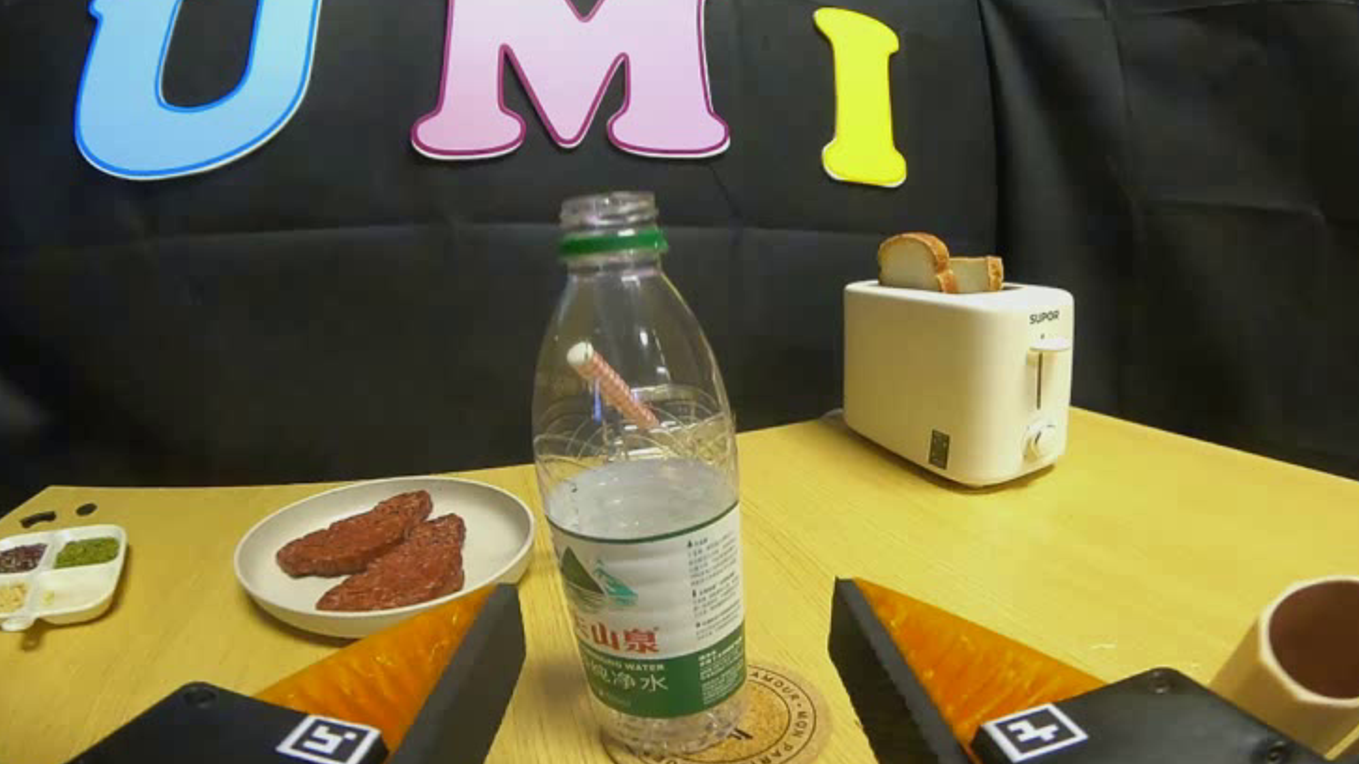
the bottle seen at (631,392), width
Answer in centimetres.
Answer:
5.8 cm
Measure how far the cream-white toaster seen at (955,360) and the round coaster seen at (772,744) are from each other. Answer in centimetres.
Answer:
32.5 cm
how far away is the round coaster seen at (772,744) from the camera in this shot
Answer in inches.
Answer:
7.5 in
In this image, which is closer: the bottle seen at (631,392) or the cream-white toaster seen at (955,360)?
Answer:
the bottle
